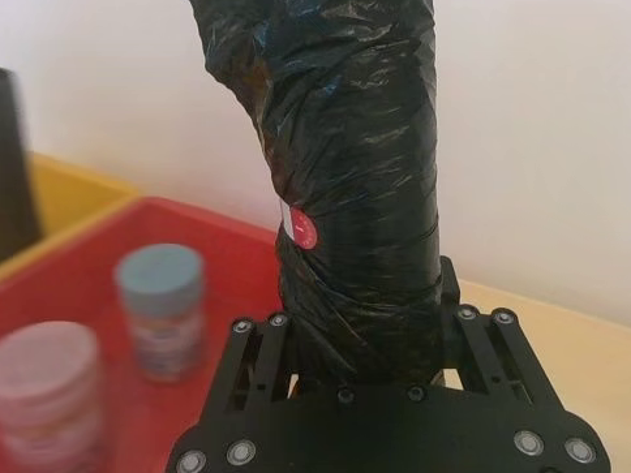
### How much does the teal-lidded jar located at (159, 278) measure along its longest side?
3.5 inches

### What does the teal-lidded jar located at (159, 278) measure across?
1.8 inches

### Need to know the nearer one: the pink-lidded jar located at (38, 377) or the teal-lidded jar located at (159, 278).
the pink-lidded jar

